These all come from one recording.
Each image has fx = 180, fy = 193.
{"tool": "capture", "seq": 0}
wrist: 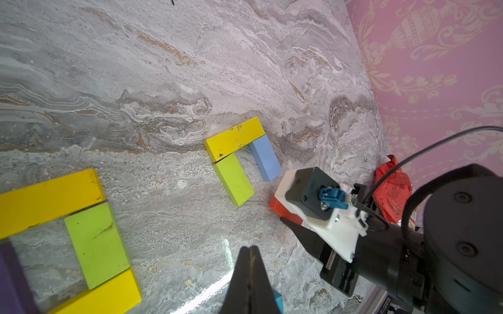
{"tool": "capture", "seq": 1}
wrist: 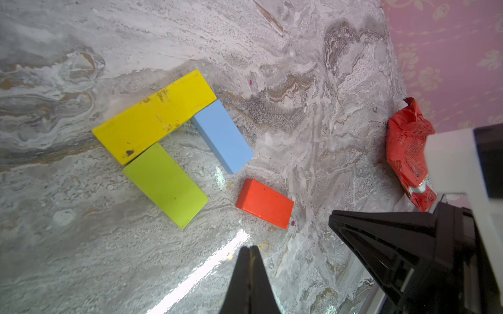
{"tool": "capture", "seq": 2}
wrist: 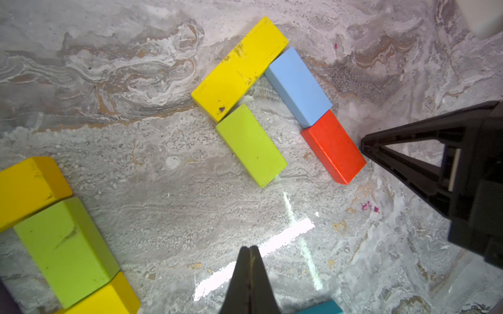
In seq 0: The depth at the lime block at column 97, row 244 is 15.2 cm.
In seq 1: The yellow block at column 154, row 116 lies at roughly 13.4 cm from the camera.
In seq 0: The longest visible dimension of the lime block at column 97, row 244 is 6.0 cm.
